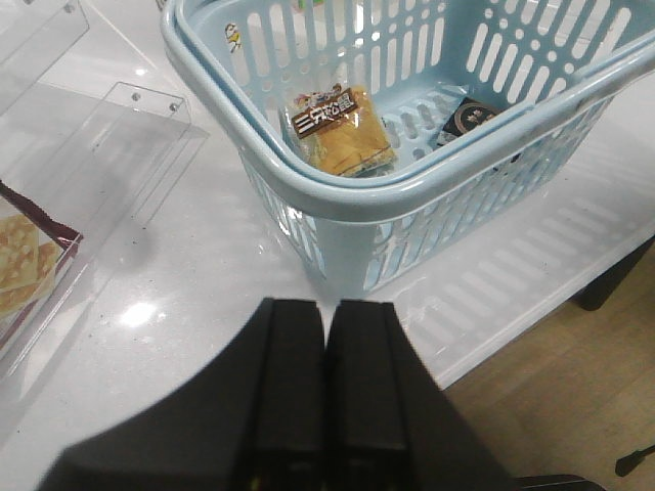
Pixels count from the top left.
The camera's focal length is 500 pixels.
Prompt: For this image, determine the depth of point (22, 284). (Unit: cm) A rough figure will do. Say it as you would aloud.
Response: Thirty-eight centimetres.

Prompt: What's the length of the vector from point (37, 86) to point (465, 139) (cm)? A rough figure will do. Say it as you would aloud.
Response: Fifty-one centimetres.

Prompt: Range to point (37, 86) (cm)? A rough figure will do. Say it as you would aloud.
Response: Fifty-six centimetres.

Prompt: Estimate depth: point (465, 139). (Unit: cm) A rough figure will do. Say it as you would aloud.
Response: Twenty-six centimetres.

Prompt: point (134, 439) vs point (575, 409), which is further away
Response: Point (575, 409).

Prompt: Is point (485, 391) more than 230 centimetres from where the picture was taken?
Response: No.

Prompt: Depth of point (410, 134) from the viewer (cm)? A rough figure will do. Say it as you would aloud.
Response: Fifty centimetres.

